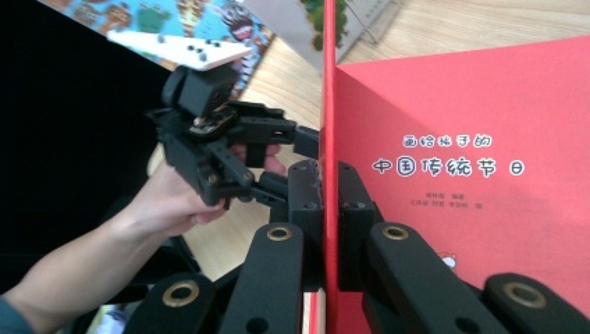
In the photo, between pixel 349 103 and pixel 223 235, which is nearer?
pixel 349 103

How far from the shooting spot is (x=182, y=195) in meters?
0.274

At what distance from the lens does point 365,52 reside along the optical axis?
31.8cm

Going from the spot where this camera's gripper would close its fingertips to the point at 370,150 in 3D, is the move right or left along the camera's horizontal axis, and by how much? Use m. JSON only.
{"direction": "right", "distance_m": 0.049}

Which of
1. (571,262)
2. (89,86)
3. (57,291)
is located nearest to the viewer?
(571,262)

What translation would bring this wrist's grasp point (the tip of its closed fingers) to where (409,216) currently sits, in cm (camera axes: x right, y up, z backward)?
(7.3, -2.9, -10.1)

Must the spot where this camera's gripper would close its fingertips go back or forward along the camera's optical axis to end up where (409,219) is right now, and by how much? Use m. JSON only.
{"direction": "forward", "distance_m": 0.101}

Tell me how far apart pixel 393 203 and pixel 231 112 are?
0.147 metres

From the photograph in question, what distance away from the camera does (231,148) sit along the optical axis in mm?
263

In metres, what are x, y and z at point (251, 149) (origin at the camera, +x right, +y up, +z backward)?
(-0.038, 0.015, -0.270)

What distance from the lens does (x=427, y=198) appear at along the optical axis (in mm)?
212

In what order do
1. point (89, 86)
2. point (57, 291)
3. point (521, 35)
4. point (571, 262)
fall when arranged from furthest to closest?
point (89, 86) → point (57, 291) → point (521, 35) → point (571, 262)

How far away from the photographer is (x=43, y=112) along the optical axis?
58.8 centimetres

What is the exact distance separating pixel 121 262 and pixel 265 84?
27.1cm

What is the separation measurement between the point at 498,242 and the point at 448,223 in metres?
0.031

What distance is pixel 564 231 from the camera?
0.181m

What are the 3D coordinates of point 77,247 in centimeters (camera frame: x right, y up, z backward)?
(-23.8, -8.8, -32.9)

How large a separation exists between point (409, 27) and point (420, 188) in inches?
6.78

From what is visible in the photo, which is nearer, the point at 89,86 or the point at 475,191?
the point at 475,191

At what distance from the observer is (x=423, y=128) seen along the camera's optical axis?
22.0 centimetres

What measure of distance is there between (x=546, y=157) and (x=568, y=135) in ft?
0.060

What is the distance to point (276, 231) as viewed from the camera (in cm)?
7.3

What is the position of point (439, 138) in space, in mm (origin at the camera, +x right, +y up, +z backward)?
(103, 20, -216)

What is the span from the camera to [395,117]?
0.227 metres

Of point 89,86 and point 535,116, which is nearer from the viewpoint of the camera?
point 535,116

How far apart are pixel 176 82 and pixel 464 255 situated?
8.91 inches

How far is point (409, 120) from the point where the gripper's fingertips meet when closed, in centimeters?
14.1
